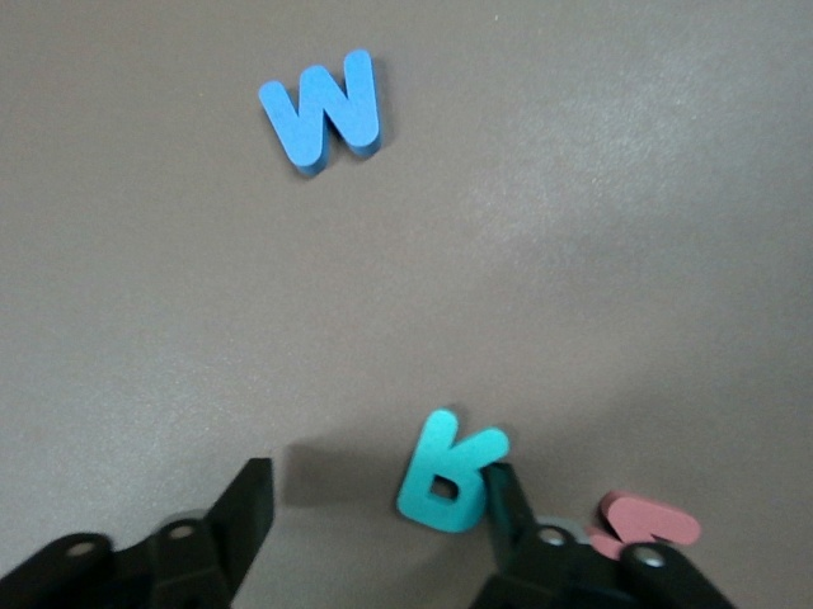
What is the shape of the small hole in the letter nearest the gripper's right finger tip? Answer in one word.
Square
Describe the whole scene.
A plain grey-brown surface holds a few colourful foam-like letters, including a blue one near the top and a teal one lower down. A pinkish-red piece is partly hidden at the lower right. Two black gripper fingers reach in from the bottom edge, and the right one is by the teal letter.
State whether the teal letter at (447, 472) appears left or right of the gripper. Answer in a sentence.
The lateral correction needed for the teal letter at (447, 472) is to the right.
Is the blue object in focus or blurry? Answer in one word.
Focused
